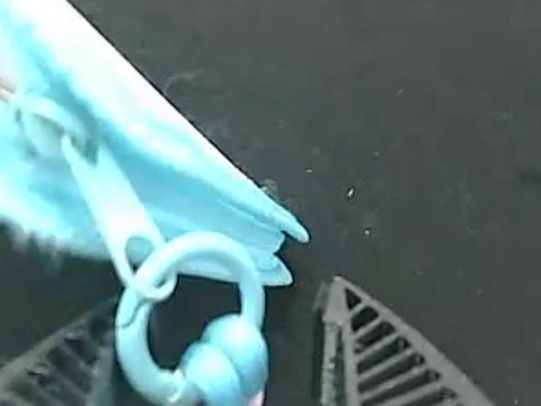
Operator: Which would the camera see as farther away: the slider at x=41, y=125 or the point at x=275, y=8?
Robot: The point at x=275, y=8 sits farther back.
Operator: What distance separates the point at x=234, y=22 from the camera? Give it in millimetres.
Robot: The camera is 371mm from the point at x=234, y=22.
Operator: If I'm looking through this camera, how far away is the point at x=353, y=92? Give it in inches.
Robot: Somewhere near 14.3in.
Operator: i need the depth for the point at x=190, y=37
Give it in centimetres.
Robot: I'd estimate 35.8cm.
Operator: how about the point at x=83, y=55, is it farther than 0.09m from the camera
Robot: Yes.
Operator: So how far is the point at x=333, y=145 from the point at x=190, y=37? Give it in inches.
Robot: Somewhere around 3.1in.
